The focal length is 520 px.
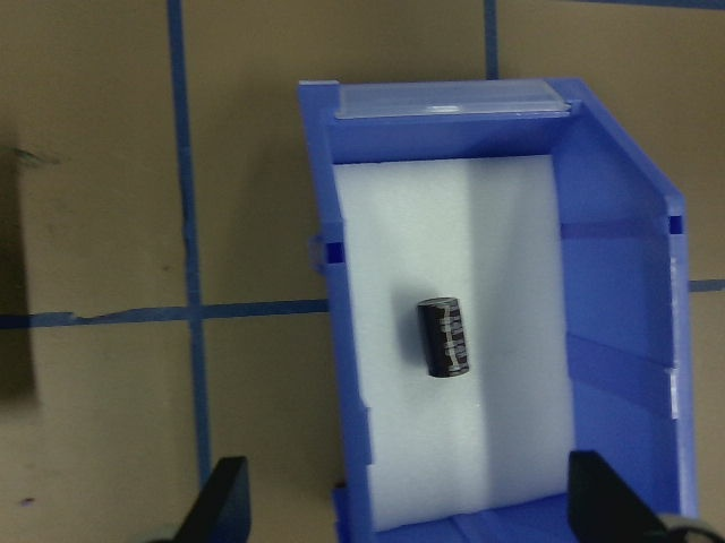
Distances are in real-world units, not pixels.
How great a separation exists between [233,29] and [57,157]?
0.489 ft

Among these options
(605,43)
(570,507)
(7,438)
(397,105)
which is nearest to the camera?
(570,507)

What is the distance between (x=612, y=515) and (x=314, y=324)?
0.285 metres

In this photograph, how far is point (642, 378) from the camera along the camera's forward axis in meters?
0.343

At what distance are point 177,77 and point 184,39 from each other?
0.027 metres

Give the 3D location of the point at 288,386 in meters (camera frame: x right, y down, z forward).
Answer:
(-0.060, 0.087, 0.386)

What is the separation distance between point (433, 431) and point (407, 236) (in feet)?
0.489

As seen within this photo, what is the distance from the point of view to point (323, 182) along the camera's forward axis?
0.960 ft

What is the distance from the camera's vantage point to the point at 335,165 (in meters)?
0.376

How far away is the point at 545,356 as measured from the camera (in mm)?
409

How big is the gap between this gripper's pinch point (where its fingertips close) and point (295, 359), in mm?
235

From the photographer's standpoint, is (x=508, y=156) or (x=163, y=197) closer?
(x=163, y=197)

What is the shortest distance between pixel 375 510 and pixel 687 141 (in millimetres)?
386

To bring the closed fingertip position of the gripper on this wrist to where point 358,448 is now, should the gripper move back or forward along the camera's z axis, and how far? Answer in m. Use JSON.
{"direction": "forward", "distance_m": 0.125}

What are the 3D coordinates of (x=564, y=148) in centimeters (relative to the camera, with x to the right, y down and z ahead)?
(14.4, -8.9, 38.7)

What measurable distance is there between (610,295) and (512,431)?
0.129 m

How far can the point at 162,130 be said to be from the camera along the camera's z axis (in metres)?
0.363

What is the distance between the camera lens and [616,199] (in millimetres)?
347

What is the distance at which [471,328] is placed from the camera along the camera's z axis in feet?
1.302

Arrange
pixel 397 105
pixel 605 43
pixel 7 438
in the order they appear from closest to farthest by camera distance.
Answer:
pixel 397 105
pixel 7 438
pixel 605 43

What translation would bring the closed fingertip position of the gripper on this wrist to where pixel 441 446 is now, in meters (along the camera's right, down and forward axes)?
(0.044, 0.076, 0.239)

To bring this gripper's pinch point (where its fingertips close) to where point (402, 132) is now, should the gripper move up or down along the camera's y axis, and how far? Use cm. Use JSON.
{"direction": "up", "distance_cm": 14.9}

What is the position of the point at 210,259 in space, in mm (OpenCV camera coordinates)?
(-113, -6, 372)

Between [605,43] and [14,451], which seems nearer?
[14,451]

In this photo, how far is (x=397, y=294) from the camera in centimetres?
38.6

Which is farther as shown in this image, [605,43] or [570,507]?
[605,43]

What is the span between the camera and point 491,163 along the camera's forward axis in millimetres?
394
